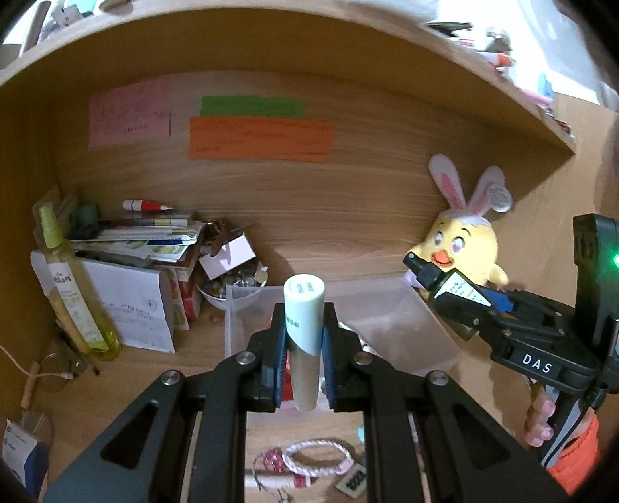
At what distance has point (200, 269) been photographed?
0.326 meters

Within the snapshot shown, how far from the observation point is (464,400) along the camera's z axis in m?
0.054

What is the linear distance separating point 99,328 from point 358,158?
0.441 metres

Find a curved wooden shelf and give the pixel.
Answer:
[265,33]

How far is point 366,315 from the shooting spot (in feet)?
1.246

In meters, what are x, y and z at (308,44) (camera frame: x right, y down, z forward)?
(0.000, -0.193, 0.171)

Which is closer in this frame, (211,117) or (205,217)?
(211,117)

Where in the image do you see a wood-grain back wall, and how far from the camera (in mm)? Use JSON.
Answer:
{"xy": [345, 198], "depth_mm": 394}

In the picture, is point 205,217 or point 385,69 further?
point 205,217

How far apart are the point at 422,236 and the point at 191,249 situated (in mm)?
425

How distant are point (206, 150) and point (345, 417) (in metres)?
0.387

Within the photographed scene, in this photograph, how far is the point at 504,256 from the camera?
35.6 cm

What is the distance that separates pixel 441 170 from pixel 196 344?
478 mm

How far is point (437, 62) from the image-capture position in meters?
0.149

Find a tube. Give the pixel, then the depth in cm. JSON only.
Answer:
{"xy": [303, 330], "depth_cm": 9.8}

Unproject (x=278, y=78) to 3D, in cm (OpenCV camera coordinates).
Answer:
(-4.1, -23.5, 27.5)

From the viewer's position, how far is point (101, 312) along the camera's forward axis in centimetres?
21.9

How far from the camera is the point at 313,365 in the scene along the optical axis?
10.7cm

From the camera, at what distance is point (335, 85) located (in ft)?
0.969

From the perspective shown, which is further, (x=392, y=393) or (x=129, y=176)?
(x=129, y=176)
